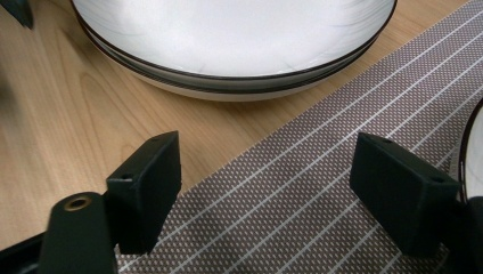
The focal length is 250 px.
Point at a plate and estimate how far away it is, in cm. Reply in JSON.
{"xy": [239, 39], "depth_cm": 14.8}
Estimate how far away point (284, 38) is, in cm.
14.9
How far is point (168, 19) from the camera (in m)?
0.155
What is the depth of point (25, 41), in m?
0.159
